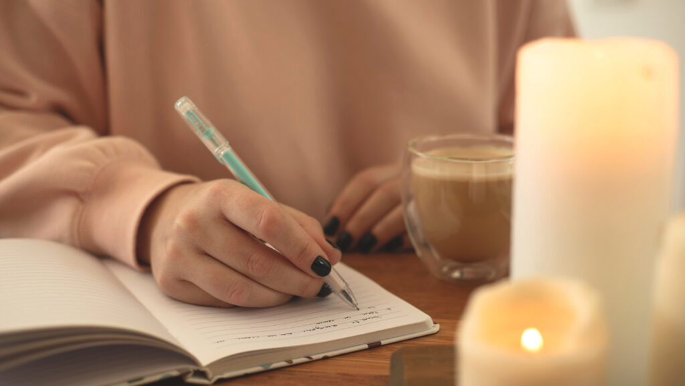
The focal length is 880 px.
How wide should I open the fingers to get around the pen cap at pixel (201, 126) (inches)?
0.4 inches
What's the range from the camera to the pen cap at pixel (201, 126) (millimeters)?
482 millimeters
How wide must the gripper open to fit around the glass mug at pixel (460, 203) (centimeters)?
8.0 centimeters
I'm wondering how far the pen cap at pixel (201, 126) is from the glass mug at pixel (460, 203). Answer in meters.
0.147 meters
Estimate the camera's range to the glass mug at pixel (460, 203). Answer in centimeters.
47.4 centimeters
